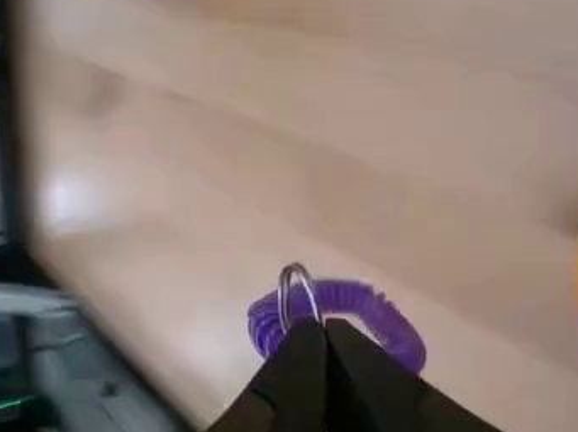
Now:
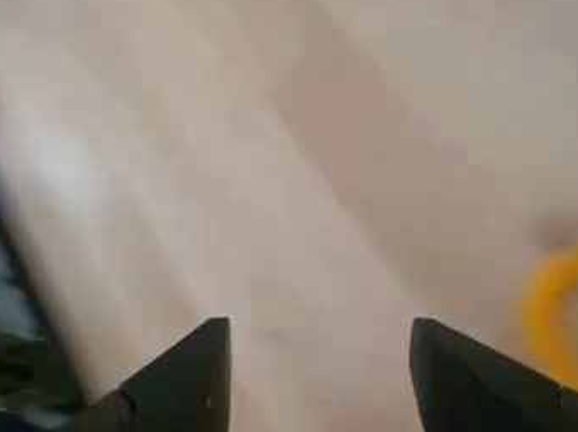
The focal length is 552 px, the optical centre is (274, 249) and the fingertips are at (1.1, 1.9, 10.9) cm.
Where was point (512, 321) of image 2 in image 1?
out of view
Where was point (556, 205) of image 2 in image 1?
[562, 190]
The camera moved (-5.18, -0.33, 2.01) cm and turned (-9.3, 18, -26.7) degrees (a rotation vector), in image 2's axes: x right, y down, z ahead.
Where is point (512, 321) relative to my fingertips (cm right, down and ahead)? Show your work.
Match in image 1: out of view, so can't triangulate
Depth ≈ 19.1 cm
Right of the camera = (x − centre x) × depth ÷ focal length = (512 − 274) × 19.1 ÷ 552 = 8.2 cm
Down from the camera = (y − centre y) × depth ÷ focal length = (321 − 249) × 19.1 ÷ 552 = 2.5 cm
From the fingertips = (right, down, depth) − fingertips = (8.2, 2.5, 19.1) − (1.1, 1.9, 10.9) = (7.1, 0.6, 8.2) cm
Is that point where the fingertips would close? no
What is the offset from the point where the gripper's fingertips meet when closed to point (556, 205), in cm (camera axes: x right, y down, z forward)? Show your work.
Match in image 1: (562, 190)
Lens distortion: small
Corrected for the turn = (562, 190) rotated by (9.3, -18, 26.7) degrees = (390, 198)
Shift in x = 390 − 556 = -166 px
Pixels from centre = 390 − 274 = 116 px
Depth = (focal length × move right − pixels from centre × move ahead) ÷ shift = (552 × (-5.18) − 116 × 2.01) ÷ (-166) = (-2859.36 − 233.16) ÷ (-166) = -3092.52 ÷ (-166) = 18.6 cm
Right of the camera = (x − centre x) × depth ÷ focal length = (556 − 274) × 18.6 ÷ 552 = 9.5 cm
Down from the camera = (y − centre y) × depth ÷ focal length = (205 − 249) × 18.6 ÷ 552 = -1.5 cm
From the fingertips = (right, down, depth) − fingertips = (9.5, -1.5, 18.6) − (1.1, 1.9, 10.9) = (8.4, -3.4, 7.7) cm
Is that point where the fingertips would close? no
